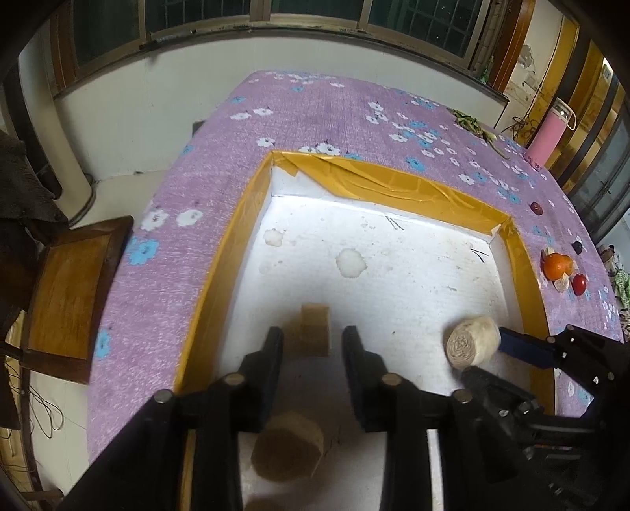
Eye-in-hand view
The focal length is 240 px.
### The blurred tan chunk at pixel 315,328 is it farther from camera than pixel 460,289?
no

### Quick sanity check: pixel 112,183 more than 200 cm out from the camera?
no

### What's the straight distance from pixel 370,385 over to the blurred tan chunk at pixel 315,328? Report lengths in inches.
around 2.0 in

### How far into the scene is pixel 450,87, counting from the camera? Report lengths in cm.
around 80.8 cm

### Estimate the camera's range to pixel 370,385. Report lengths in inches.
around 2.9 in

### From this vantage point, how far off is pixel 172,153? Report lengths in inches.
around 44.9 in

